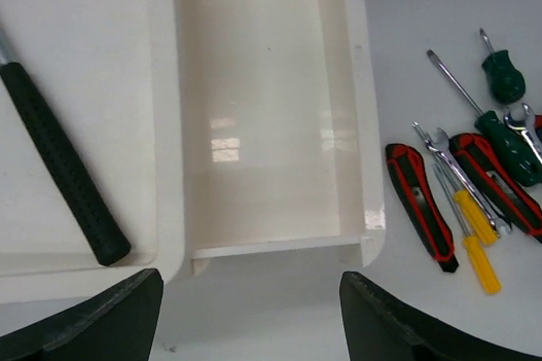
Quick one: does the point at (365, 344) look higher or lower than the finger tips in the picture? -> In the picture, the point at (365, 344) appears lower than the finger tips.
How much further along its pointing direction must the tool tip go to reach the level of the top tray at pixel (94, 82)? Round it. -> The top tray at pixel (94, 82) is 5 inches ahead.
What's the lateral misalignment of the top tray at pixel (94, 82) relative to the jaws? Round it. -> About 4 inches left.
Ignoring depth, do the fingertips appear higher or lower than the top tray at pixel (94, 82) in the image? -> The fingertips are lower in the image.
